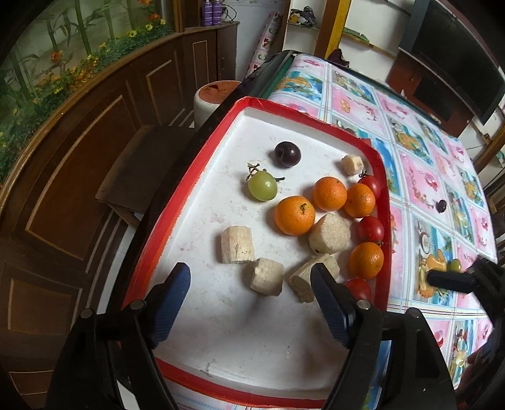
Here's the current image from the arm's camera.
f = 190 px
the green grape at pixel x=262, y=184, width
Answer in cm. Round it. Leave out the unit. 3
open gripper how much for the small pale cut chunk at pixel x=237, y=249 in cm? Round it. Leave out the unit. 2
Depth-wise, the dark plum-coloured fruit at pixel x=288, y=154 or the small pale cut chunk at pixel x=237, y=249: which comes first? small pale cut chunk
